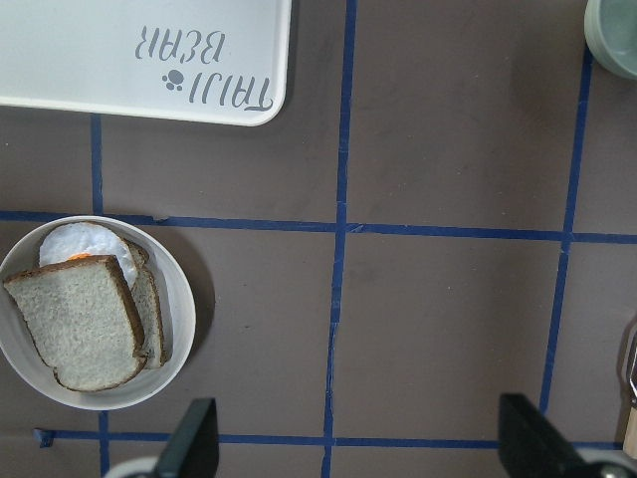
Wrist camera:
**The spot at pixel column 446, row 334 is how far from the camera?**
49.5 cm.

**depth of the spot at pixel column 190, row 444**
11.7 cm.

**Distance of the spot at pixel column 57, row 388 from the lens?**
47.3 cm.

**Is the separation between the spot at pixel column 346, row 206 and the camera under 100 cm? Write 1 for yes and 0 for no.**
1

**Is the separation between the spot at pixel column 236, row 402 and the camera under 73 cm? Write 1 for yes and 0 for no.**
1

**The spot at pixel column 233, row 199 is how far from the camera?**
46.6 cm.

**Give me the range from the camera to the spot at pixel column 310, row 157.**
46.1 cm.

